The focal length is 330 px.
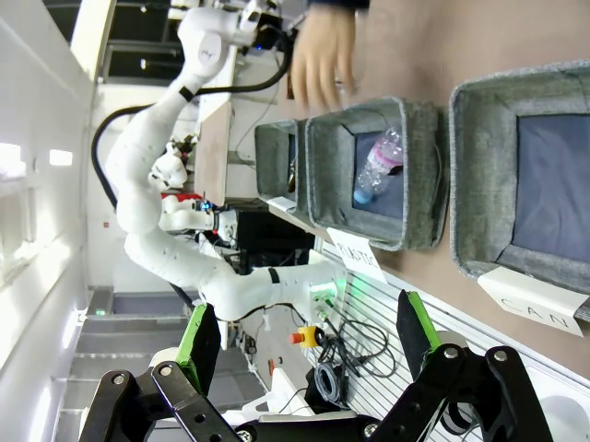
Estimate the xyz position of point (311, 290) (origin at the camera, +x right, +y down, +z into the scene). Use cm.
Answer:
(4.7, 18.7, 98.4)

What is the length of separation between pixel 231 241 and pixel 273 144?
1161 millimetres

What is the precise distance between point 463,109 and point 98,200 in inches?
207.01

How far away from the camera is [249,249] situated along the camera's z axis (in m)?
2.120

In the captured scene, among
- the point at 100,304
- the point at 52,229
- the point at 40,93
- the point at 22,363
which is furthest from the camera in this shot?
the point at 100,304

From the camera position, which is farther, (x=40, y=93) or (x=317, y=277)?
(x=40, y=93)

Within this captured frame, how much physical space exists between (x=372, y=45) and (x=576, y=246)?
0.547 metres

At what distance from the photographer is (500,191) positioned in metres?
0.364

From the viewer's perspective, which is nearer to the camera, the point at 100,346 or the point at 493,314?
the point at 493,314

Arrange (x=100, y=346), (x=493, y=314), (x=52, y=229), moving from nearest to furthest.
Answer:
(x=493, y=314), (x=52, y=229), (x=100, y=346)

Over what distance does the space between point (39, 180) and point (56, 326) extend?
1601 millimetres

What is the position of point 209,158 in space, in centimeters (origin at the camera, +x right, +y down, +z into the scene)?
(-59.4, -47.5, 225.6)

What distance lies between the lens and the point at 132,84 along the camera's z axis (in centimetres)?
438.9

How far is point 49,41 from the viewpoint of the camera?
241.0 cm

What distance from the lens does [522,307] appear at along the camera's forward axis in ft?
0.983

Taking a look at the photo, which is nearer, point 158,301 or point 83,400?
point 83,400

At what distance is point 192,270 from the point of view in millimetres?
810

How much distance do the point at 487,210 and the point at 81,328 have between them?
4.814 metres

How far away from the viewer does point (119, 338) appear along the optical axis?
12.723ft

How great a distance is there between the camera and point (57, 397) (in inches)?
95.37

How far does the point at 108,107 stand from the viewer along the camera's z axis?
4.329 m

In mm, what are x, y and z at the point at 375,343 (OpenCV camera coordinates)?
(211, 306, 836)

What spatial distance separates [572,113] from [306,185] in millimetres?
563
